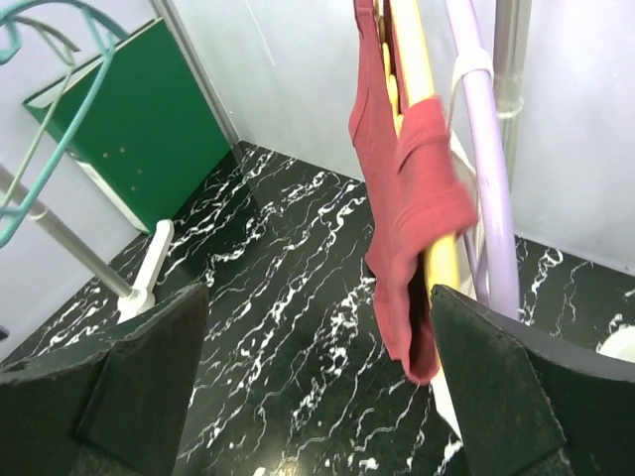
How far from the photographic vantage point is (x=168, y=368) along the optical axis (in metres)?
0.11

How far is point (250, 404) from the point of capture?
0.56 metres

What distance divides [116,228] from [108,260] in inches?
2.69

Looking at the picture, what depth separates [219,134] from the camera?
35.62 inches

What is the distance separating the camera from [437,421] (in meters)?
0.49

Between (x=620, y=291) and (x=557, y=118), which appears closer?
(x=557, y=118)

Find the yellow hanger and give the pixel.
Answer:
(414, 69)

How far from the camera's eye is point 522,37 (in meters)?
0.24

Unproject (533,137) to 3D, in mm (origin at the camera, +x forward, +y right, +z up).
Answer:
(486, 267, 133)

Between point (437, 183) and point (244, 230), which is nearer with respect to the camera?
point (437, 183)

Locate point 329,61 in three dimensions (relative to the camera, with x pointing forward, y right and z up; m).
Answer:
(0.596, 0.013, 0.278)

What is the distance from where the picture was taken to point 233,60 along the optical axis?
73.5 cm

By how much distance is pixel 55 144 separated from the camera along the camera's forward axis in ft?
2.19

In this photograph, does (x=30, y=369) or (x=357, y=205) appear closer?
(x=30, y=369)

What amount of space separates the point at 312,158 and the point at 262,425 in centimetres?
53.0

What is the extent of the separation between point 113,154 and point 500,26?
2.167ft

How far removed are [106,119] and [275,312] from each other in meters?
0.44

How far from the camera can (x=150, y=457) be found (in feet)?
0.32
